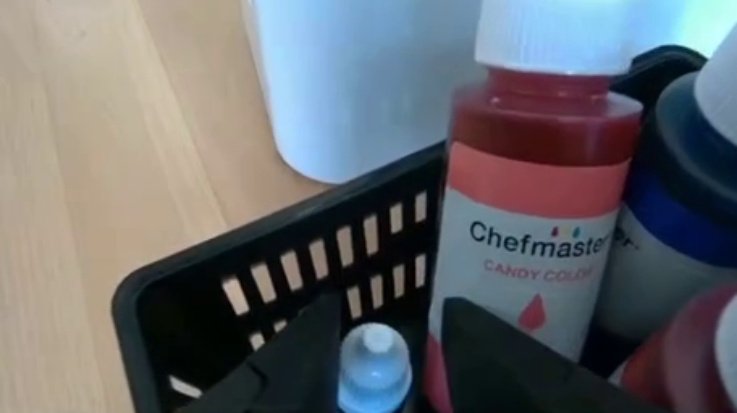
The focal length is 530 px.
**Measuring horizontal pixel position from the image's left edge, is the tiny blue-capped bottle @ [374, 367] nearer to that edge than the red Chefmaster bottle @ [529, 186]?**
yes

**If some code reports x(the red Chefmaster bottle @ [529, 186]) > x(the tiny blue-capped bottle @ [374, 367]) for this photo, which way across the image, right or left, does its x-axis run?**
right

